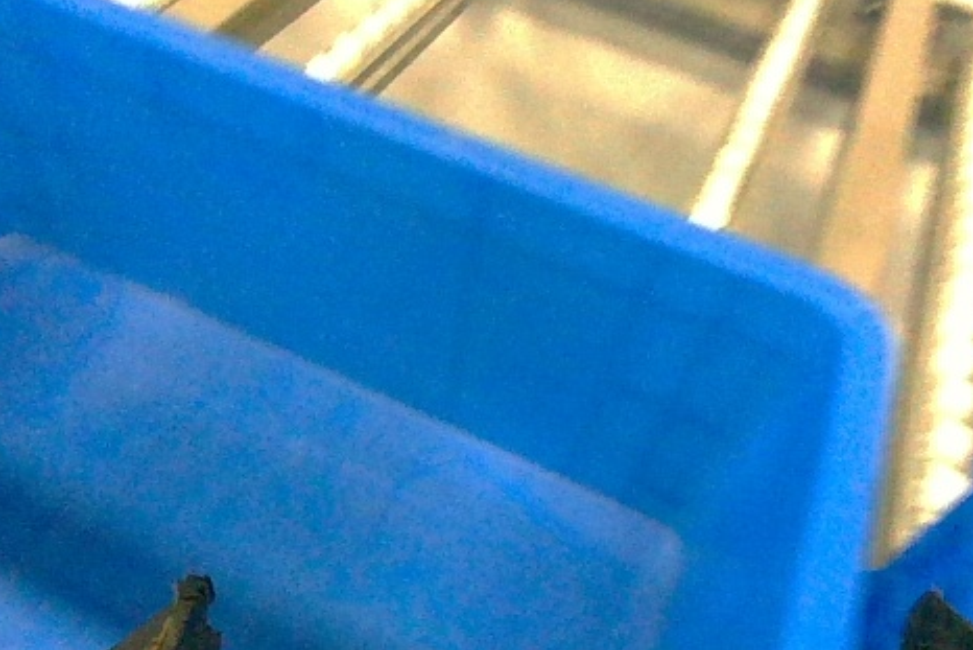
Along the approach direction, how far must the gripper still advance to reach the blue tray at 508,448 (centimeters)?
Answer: 26.5 cm.
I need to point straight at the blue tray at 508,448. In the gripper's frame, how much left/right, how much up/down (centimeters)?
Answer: 0.3 cm left; 12.9 cm down.
